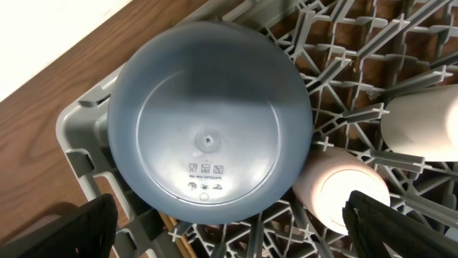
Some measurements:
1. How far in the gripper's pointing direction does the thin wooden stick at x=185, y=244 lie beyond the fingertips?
12.6 cm
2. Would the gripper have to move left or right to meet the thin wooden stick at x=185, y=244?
Left
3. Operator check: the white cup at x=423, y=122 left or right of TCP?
Right
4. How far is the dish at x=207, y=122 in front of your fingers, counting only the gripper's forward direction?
10.0 cm
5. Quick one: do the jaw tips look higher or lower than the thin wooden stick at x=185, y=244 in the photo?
Higher
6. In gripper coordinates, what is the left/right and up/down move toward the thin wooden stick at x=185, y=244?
Left by 5.1 cm, down by 17.6 cm
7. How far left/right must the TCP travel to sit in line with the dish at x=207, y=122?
Left by 1.6 cm
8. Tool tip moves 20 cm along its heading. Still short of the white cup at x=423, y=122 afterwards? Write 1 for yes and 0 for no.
0
